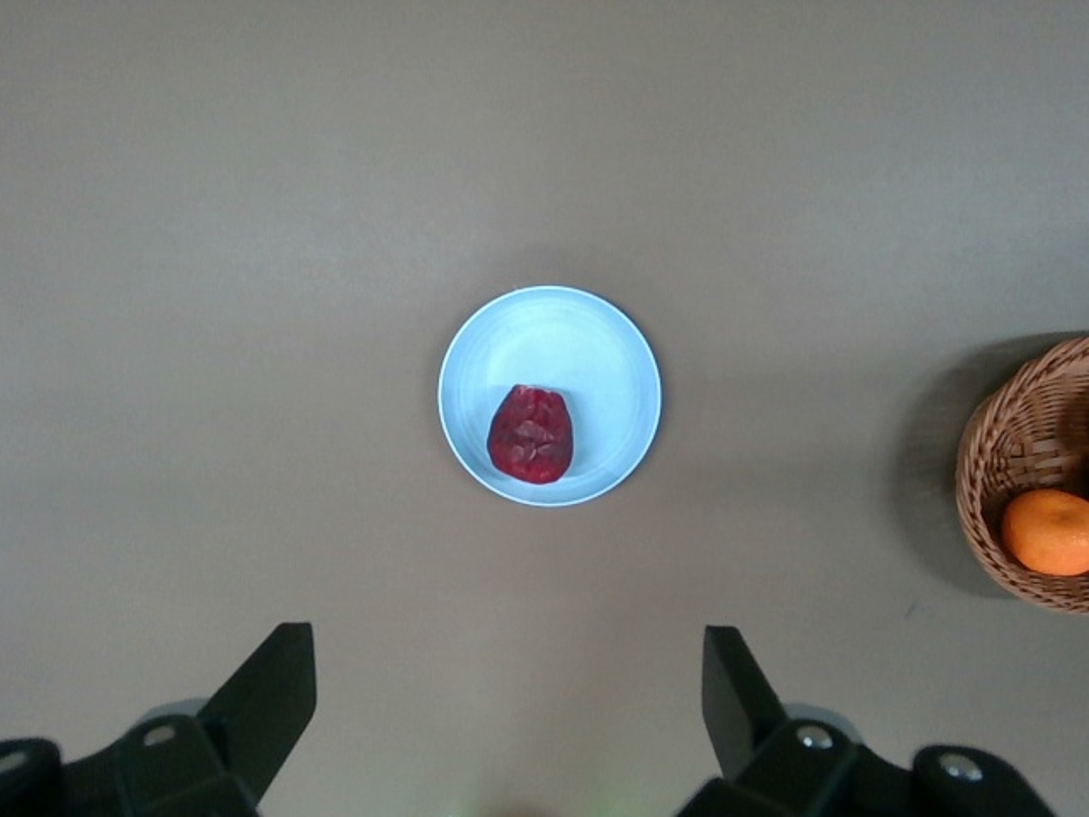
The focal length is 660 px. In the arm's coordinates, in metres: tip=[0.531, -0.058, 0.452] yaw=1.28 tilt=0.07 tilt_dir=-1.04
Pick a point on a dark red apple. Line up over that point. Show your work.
Dark red apple: pixel (531, 441)
Spot straight below the gripper: (559, 425)
Offset right in the picture ≈ -0.023 m
Offset up in the picture ≈ -0.012 m
Picture right, in the arm's axes = (cos(yaw), sin(yaw)) = (cos(1.28), sin(1.28)) = (0.287, 0.958)
Picture up, in the arm's axes = (-sin(yaw), cos(yaw)) = (-0.958, 0.287)
Move = offset right × picture right + offset up × picture up = -0.023 × (0.287, 0.958) + (-0.012) × (-0.958, 0.287) = (0.005, -0.025) m
Target = tip + move = (0.531, -0.058) + (0.005, -0.025) = (0.536, -0.083) m
Distance to move = √(0.005² + (-0.025)²) = 0.025 m
Lined up already (within 0.02 m)? 0.025 ≥ 0.02, so no
